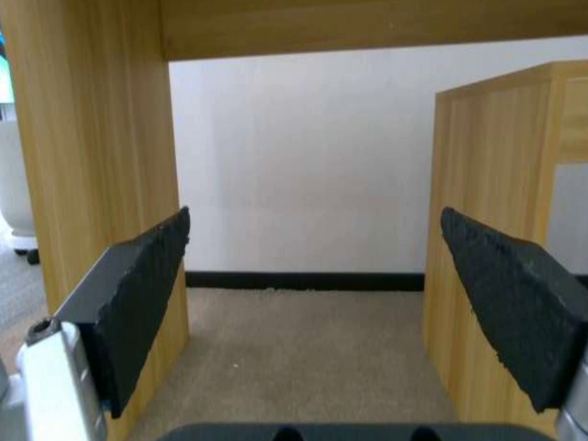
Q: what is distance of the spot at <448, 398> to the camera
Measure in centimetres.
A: 60.7
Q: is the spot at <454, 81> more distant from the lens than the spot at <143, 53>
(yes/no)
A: Yes.
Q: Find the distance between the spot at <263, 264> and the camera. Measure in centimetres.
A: 105.5
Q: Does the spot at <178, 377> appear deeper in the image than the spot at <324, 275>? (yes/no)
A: No.
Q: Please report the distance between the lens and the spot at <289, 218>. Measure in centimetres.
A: 101.8
